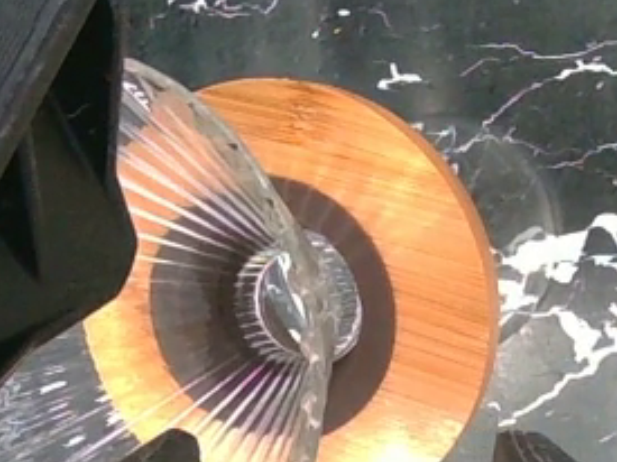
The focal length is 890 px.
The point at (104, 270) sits 15.9 cm from the camera.
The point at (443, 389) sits 18.1 cm from the camera.
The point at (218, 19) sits 35.6 cm from the camera.
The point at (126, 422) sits 21.0 cm from the camera.
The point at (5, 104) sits 10.0 cm from the camera.
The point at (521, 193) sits 31.4 cm from the camera.
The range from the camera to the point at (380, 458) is 18.8 cm.
